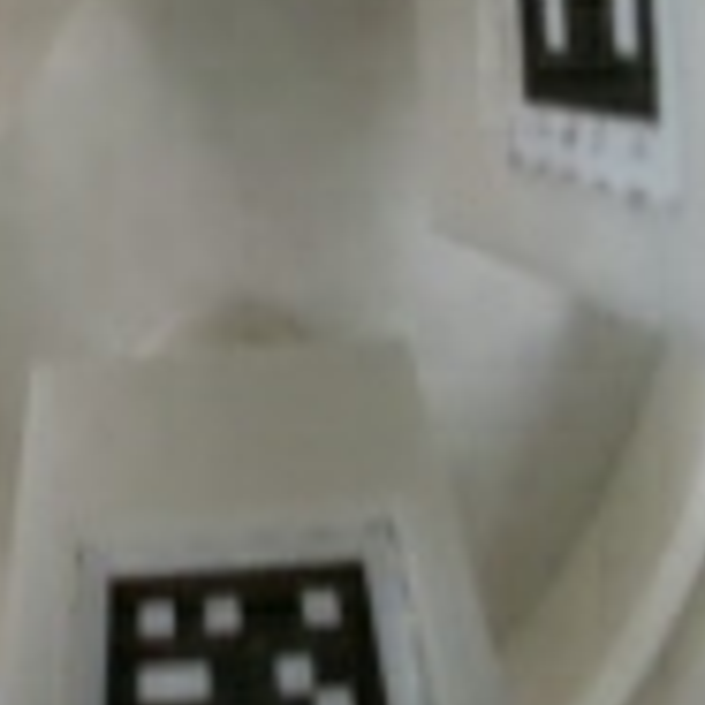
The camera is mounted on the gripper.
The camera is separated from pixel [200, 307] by fourteen centimetres.
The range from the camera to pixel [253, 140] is fourteen centimetres.
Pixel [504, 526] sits fourteen centimetres from the camera.
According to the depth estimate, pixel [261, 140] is fourteen centimetres from the camera.
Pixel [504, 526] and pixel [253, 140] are four centimetres apart.
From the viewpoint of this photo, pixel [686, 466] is thirteen centimetres away.
